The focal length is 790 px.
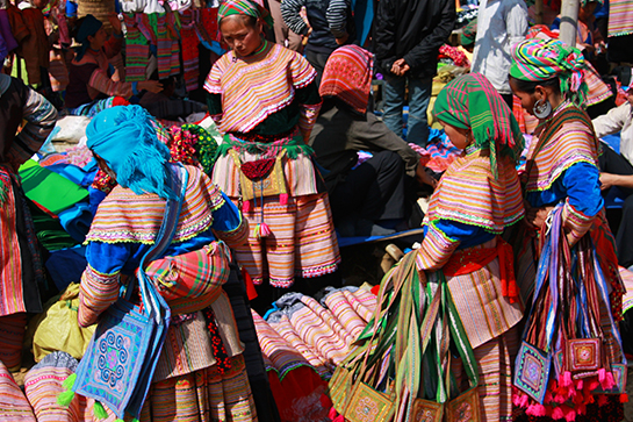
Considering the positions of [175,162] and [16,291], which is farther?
[16,291]

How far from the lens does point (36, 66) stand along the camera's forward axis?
6593 mm

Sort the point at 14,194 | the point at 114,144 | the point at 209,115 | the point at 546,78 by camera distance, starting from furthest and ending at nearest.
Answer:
the point at 209,115
the point at 14,194
the point at 546,78
the point at 114,144

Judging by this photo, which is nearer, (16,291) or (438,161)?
(16,291)

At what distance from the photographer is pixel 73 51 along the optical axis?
22.8ft

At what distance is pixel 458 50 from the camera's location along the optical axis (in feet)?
27.2

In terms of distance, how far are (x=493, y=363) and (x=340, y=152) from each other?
95.2 inches

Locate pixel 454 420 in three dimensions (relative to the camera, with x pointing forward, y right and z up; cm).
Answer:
(325, 56, -85)

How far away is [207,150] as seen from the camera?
15.3 feet

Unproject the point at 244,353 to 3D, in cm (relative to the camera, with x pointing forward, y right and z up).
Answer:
(347, -31, -62)

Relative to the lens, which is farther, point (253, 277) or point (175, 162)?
point (253, 277)

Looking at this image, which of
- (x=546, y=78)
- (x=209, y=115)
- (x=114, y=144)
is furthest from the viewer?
(x=209, y=115)

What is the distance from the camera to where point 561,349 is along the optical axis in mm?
3343

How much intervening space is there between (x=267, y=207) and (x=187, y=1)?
4363 mm

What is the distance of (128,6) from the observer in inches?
298

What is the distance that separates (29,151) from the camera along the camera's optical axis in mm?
4488

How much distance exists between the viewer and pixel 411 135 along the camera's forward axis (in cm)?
711

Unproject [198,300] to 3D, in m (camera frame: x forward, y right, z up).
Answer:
(3.01, -0.45, -0.34)

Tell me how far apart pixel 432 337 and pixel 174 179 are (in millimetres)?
1226

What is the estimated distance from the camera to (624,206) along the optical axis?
559 cm

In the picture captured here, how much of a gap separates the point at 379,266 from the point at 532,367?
104 inches

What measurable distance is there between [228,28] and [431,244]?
7.46 ft

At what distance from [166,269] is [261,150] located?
7.25ft
